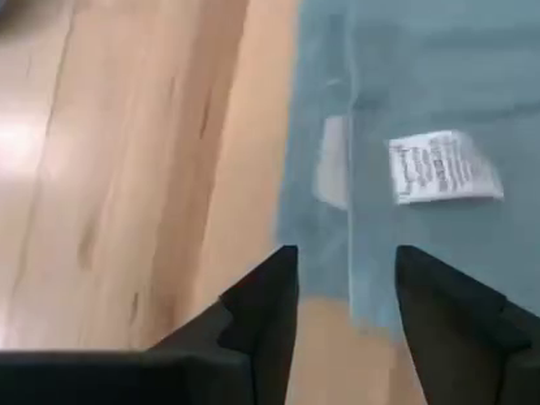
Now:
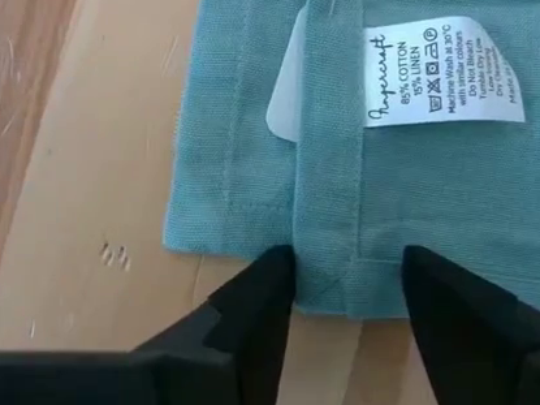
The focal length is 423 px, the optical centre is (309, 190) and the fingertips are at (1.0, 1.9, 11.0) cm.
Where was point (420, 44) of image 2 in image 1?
[428, 149]
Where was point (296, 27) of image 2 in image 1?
[343, 140]
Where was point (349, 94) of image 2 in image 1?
[382, 181]
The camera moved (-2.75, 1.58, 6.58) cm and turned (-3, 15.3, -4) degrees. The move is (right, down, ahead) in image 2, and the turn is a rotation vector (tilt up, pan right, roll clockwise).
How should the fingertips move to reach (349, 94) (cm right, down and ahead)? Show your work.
Same point in image 1: (382, 181)
Lens distortion: small
Corrected for the turn = (382, 181) rotated by (3, -15.3, 4) degrees = (270, 160)
Parallax in x = 270 − 349 = -79 px
Pixels from centre = 270 − 309 = -39 px
Depth = (focal length × move right − pixels from centre × move ahead) / parallax = (423 × (-2.75) − (-39) × 6.58) / (-79) = (-1163.25 − (-256.62)) / (-79) = -906.63 / (-79) = 11.5 cm
Right of the camera = (x − centre x) × depth / focal length = (349 − 309) × 11.5 / 423 = 1.1 cm
Down from the camera = (y − centre y) × depth / focal length = (94 − 190) × 11.5 / 423 = -2.6 cm
From the fingertips = (right, down, depth) − fingertips = (1.1, -2.6, 11.5) − (1.0, 1.9, 11.0) = (0.1, -4.5, 0.5) cm
Between the fingers? no
